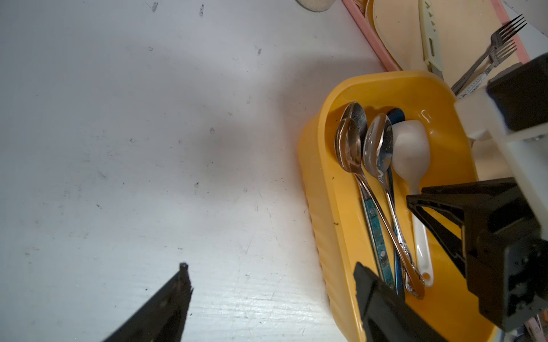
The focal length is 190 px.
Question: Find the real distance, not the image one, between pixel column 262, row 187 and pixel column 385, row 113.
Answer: about 16.0 cm

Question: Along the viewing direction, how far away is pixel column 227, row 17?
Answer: about 19.2 cm

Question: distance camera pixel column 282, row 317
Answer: about 18.7 cm

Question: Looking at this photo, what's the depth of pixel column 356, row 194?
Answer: about 21.6 cm

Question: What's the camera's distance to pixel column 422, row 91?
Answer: about 18.9 cm

